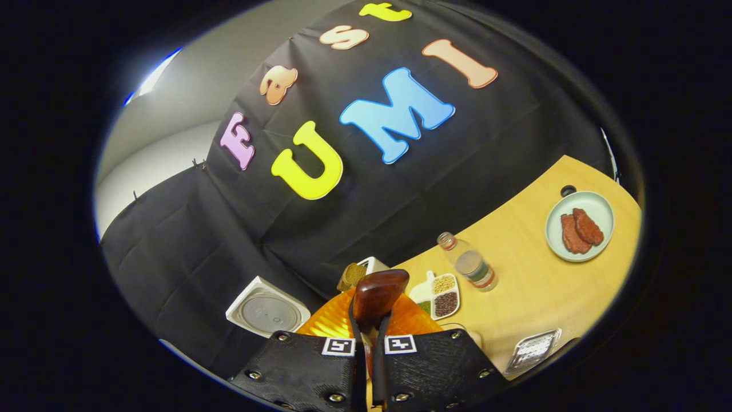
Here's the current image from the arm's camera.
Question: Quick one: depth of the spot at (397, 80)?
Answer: Roughly 49 centimeters.

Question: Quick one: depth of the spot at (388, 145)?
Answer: Roughly 63 centimeters.

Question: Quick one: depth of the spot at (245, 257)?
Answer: Roughly 86 centimeters.

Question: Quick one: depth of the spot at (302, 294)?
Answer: Roughly 93 centimeters.

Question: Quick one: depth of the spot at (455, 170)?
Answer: Roughly 60 centimeters.

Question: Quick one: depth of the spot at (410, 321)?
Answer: Roughly 9 centimeters.

